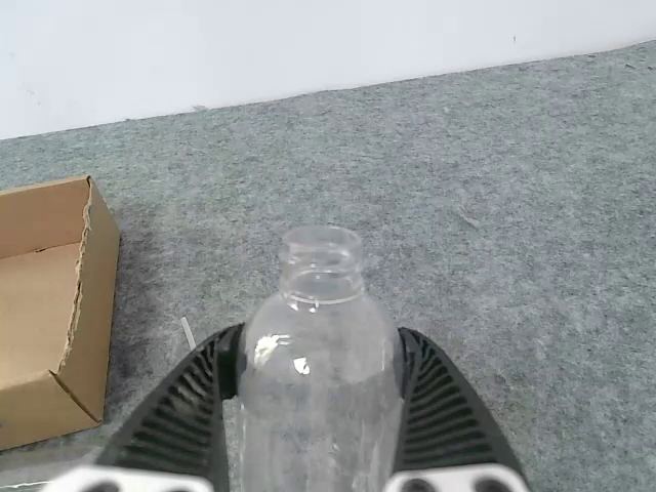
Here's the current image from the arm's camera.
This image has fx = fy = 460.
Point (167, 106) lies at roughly 49.1 centimeters from the camera.
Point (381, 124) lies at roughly 45.9 centimeters from the camera.
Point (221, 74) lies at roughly 47.5 centimeters from the camera.
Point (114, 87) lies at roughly 46.6 centimeters from the camera.
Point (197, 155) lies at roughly 45.5 centimeters from the camera.
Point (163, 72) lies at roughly 46.3 centimeters from the camera.
